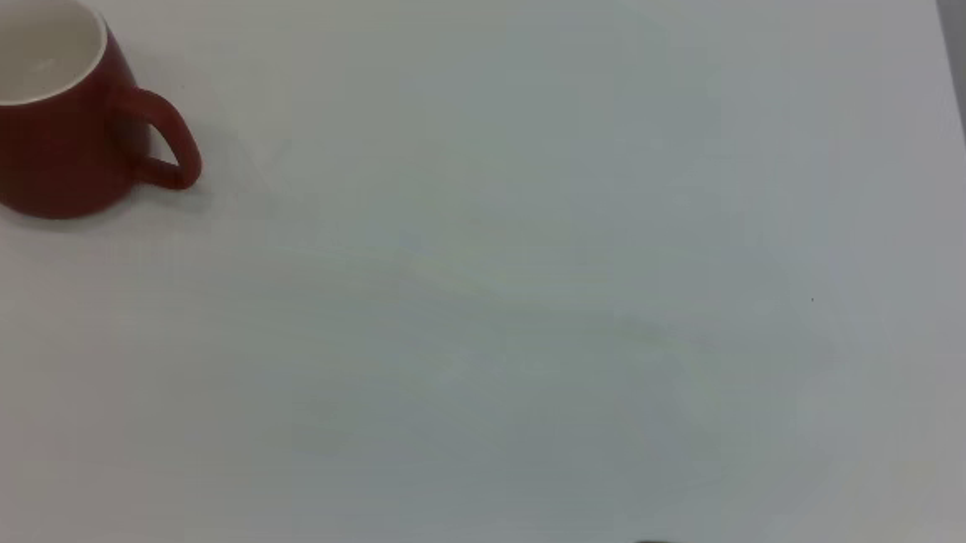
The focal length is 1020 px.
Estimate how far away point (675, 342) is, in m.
0.546
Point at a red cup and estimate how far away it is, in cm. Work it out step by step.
Pixel: (61, 118)
Endpoints: (85, 5), (85, 215)
Size in pixels = 215 - 5 = 210 px
Actual size ≈ 10.7 cm
Distance from the camera = focal length · actual size / size in pixels = 1020 · 10.7 / 210 = 52.0 cm
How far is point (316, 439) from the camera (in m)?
0.501
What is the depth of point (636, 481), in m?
0.503
